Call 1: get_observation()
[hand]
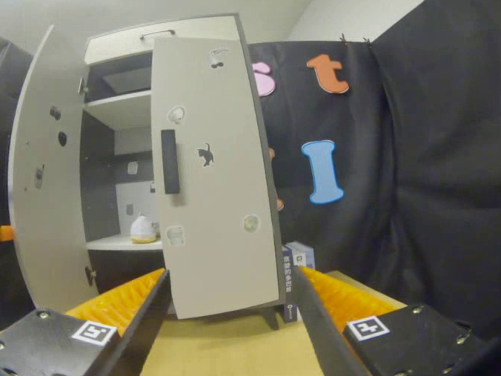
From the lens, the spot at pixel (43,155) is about 0.39 metres away.
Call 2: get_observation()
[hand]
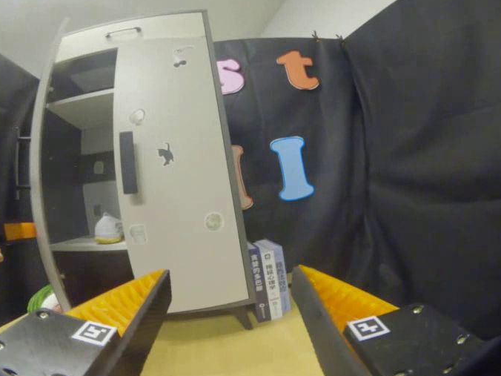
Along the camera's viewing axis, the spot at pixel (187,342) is 0.52 metres out.
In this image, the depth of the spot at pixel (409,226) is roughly 0.88 metres.
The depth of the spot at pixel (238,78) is 1.07 metres.
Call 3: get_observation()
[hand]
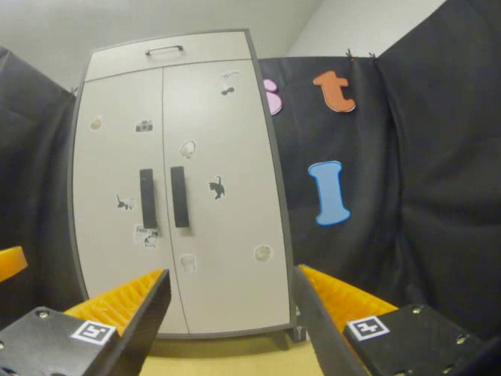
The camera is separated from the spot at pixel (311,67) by 1.16 metres.
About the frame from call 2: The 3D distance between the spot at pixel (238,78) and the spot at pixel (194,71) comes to 0.60 metres.
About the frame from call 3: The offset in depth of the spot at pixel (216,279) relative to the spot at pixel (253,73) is -0.09 metres.
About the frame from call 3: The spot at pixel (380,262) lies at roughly 1.05 metres from the camera.
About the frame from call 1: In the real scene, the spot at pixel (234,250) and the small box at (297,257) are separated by 0.21 metres, point to point.
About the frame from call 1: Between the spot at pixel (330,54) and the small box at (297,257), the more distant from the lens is the spot at pixel (330,54).
